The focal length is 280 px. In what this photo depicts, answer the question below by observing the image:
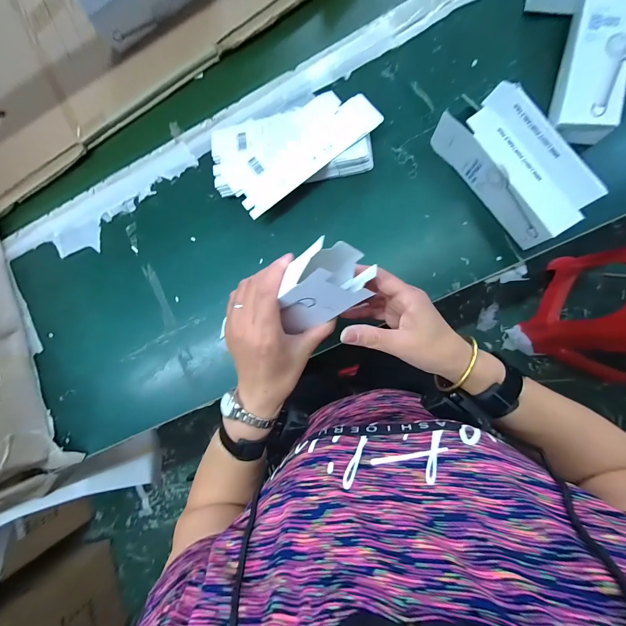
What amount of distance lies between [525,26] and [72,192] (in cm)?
80.5

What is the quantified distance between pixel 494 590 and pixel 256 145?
0.532m

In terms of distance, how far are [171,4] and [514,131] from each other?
577 millimetres

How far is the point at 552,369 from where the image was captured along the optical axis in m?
1.031

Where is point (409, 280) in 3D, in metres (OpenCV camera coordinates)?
(0.151, -0.050, 0.433)

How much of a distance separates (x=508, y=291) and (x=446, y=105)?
3.063 feet

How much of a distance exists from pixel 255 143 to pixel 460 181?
316 millimetres

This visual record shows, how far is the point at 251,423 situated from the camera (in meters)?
0.293

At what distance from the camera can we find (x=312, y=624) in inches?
5.83

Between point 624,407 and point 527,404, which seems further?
point 624,407

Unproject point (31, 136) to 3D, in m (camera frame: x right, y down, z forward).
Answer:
(-0.520, -0.327, 0.515)

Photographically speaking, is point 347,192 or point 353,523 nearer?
point 353,523

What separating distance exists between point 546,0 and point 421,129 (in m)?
0.225

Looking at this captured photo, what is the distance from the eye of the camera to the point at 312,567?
172 mm

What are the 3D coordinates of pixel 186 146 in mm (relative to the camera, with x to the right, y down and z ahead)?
(-219, -288, 481)

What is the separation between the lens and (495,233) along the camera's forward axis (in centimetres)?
39.9

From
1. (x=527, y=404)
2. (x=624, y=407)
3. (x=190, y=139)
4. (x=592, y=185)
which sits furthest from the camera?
(x=624, y=407)

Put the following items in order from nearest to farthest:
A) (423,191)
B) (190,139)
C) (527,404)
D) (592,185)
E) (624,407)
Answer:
(527,404), (592,185), (423,191), (190,139), (624,407)

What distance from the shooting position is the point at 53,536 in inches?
46.03

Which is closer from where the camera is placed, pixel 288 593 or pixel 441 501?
pixel 288 593

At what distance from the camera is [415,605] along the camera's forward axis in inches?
5.60

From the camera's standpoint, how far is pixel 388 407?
376 mm

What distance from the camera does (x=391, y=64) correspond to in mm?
436
